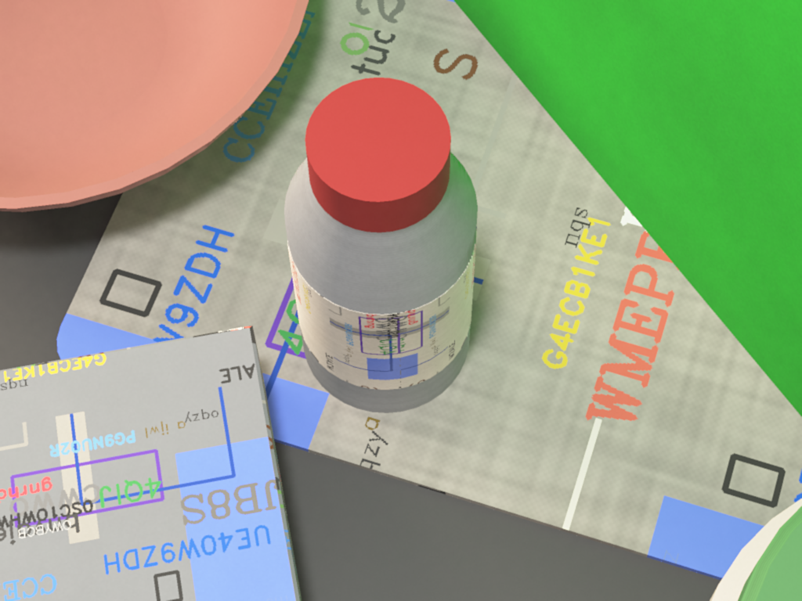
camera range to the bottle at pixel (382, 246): 35 cm
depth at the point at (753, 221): 39 cm
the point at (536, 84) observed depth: 46 cm
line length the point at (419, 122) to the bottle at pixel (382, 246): 3 cm
